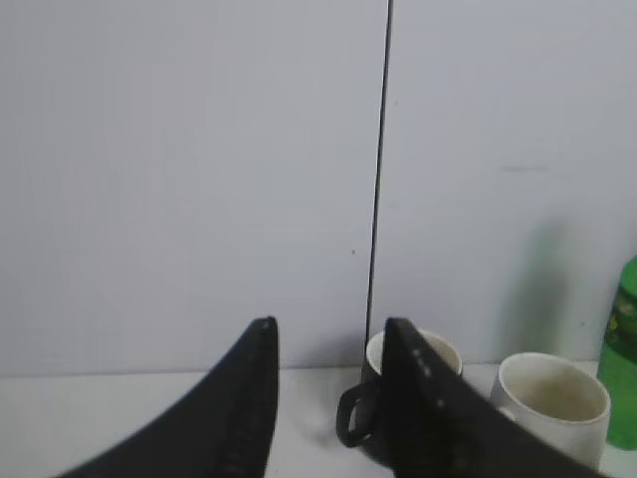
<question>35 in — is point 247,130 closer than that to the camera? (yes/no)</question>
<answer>yes</answer>
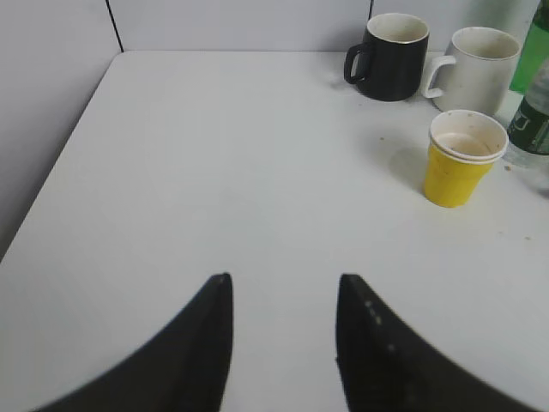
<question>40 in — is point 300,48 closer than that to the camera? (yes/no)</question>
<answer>yes</answer>
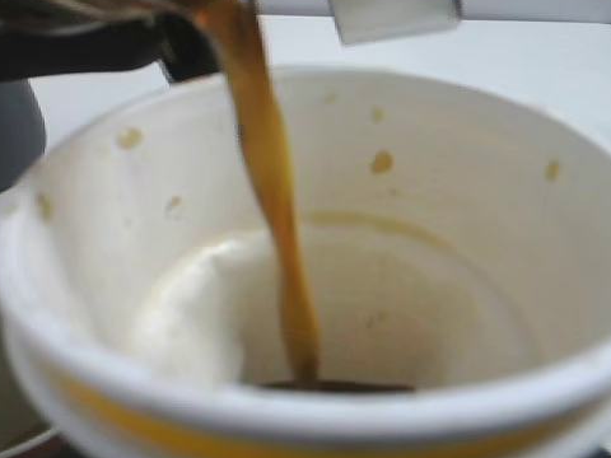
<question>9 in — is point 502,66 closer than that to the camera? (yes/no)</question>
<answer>no</answer>
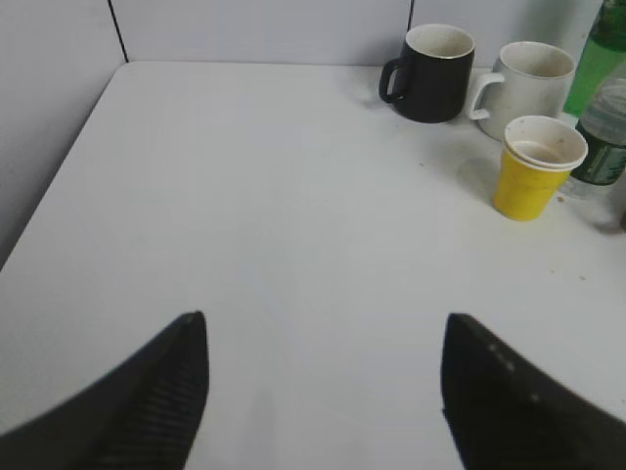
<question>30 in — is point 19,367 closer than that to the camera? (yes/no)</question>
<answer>yes</answer>
